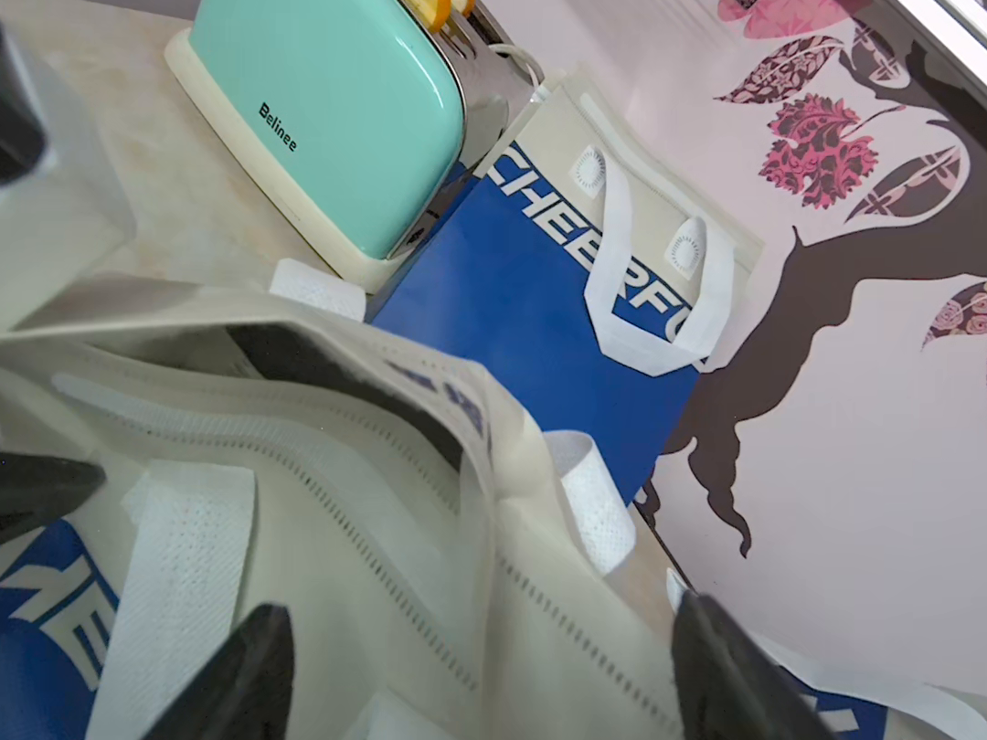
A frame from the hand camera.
Depth-wise, along the approach, the bag at (579,271) lies in front of the fingers by 297 mm.
Laterally, the toaster lies away from the gripper tips by 99 mm left.
From where the picture was taken, the toaster is about 459 mm away.
Relative to my fingers, the bag at (579,271) is on my right.
